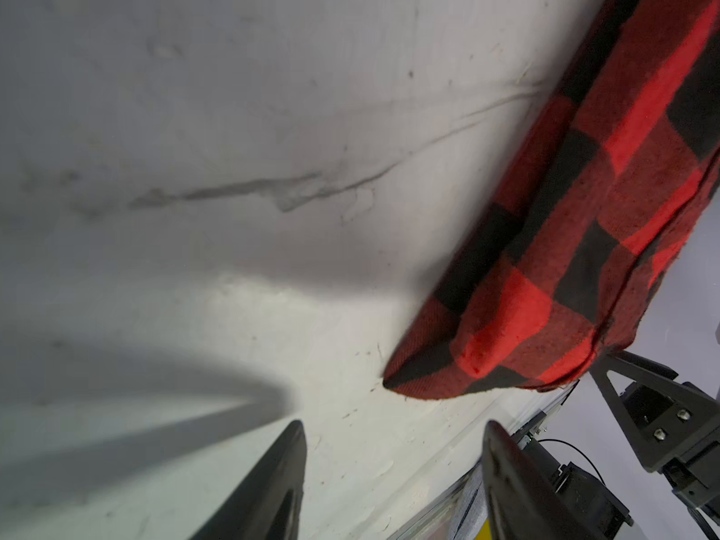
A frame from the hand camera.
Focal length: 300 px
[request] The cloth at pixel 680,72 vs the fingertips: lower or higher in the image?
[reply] higher
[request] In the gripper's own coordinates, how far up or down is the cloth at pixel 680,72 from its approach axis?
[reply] 0.095 m up
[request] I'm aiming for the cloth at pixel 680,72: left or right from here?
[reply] right
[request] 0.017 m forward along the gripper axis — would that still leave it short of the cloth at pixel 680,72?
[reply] yes
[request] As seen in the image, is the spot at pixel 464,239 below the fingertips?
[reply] no
